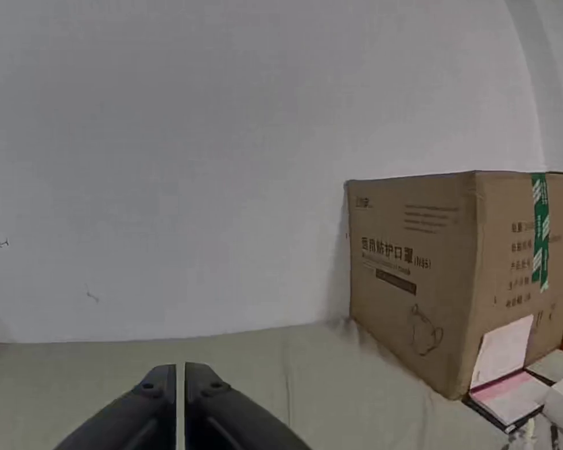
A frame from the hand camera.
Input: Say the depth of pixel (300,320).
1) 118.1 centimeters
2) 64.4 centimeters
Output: 1
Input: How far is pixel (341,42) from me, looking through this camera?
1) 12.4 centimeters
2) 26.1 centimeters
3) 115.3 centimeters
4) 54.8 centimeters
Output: 3
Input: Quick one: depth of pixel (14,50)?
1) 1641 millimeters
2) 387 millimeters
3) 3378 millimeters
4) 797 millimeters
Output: 4
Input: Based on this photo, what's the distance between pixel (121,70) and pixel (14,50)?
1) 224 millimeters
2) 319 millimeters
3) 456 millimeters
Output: 3
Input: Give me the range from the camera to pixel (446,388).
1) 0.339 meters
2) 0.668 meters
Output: 2
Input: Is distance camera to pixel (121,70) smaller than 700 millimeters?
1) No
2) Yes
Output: 1
